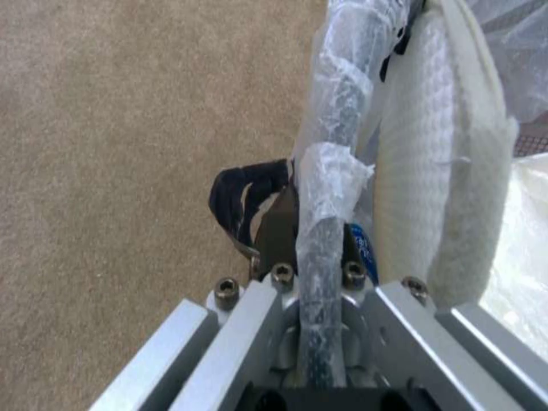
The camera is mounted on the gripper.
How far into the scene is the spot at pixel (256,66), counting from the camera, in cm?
Around 55.1 centimeters.
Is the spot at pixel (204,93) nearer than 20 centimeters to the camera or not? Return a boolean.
False
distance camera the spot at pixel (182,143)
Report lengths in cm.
I'd estimate 45.3 centimeters.
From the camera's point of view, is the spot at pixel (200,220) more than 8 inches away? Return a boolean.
True
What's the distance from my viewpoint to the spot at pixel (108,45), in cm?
That's 46.7 centimeters.
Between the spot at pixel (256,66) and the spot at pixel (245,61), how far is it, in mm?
Somewhere around 21 millimeters.
